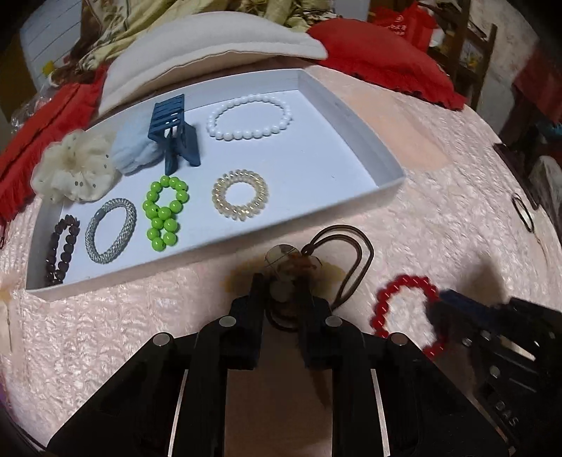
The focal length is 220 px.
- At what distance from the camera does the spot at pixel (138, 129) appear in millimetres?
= 152
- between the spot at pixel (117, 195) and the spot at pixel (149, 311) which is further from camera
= spot at pixel (117, 195)
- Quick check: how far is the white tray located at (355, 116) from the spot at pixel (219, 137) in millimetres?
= 129
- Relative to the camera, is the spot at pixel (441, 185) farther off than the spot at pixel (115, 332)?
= Yes.
